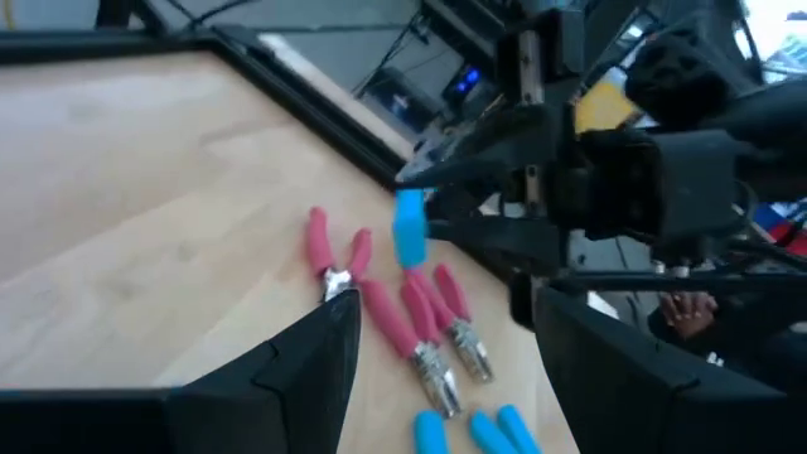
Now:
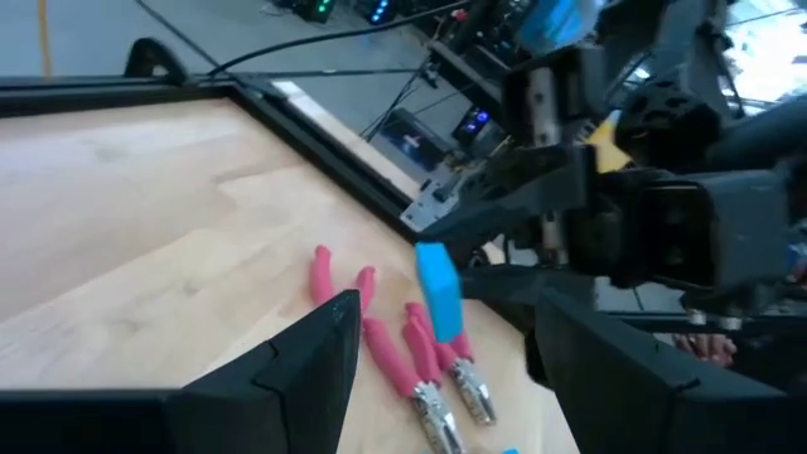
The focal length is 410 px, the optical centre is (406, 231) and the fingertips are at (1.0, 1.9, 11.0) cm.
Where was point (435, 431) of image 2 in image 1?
[435, 389]
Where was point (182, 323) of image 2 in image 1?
[177, 288]
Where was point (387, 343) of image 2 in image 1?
[386, 305]
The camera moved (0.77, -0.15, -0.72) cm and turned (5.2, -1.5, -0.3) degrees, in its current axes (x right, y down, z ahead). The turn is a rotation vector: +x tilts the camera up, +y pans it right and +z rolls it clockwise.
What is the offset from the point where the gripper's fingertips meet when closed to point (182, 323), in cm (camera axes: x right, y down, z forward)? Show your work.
Same point in image 1: (177, 288)
Lens distortion: small
With the camera's turn undone = (177, 288) rotated by (-5.2, 1.5, 0.3) degrees = (187, 324)
Shift in x = 187 - 182 = 5 px, too small to triangulate
Depth ≈ 27.9 cm
Right of the camera ≈ -15.4 cm
Down from the camera ≈ 6.3 cm
From the fingertips = (right, down, depth) - fingertips = (-15.4, 6.3, 27.9) - (1.0, 1.9, 11.0) = (-16.4, 4.4, 16.9) cm
Is that point where the fingertips would close? no
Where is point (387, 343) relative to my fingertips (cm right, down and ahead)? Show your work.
Same point in image 1: (386, 305)
Lens distortion: small
With the camera's turn undone = (386, 305) rotated by (-5.2, 1.5, 0.3) degrees = (396, 344)
Shift in x = 396 - 387 = 9 px, too small to triangulate
Depth ≈ 35.5 cm
Right of the camera = (x - centre x) * depth / focal length = (387 - 406) * 35.5 / 410 = -1.6 cm
Down from the camera = (y - centre y) * depth / focal length = (343 - 231) * 35.5 / 410 = 9.7 cm
From the fingertips = (right, down, depth) - fingertips = (-1.6, 9.7, 35.5) - (1.0, 1.9, 11.0) = (-2.6, 7.8, 24.5) cm
Is that point where the fingertips would close? no
